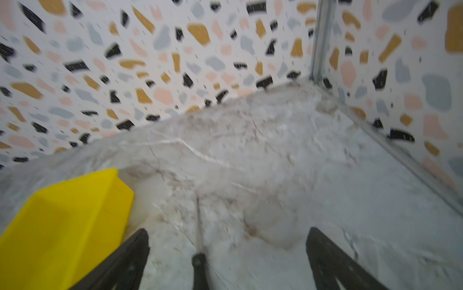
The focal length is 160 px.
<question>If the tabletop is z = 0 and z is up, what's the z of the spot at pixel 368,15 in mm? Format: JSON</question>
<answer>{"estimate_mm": 148}</answer>
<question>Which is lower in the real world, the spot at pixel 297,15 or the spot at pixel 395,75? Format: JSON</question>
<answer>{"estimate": "spot at pixel 395,75"}</answer>
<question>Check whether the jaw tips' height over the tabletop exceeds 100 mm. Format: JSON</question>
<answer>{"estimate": true}</answer>
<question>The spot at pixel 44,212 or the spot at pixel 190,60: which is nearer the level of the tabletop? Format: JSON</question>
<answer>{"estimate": "spot at pixel 44,212"}</answer>
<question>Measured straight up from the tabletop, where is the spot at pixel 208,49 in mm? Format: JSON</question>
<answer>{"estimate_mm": 141}</answer>
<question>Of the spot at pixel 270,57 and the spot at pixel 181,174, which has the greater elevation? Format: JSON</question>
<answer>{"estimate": "spot at pixel 270,57"}</answer>
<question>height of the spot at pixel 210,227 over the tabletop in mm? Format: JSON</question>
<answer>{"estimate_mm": 0}</answer>
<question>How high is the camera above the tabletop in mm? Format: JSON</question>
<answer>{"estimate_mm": 275}</answer>
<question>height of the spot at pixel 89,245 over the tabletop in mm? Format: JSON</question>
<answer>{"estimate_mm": 66}</answer>
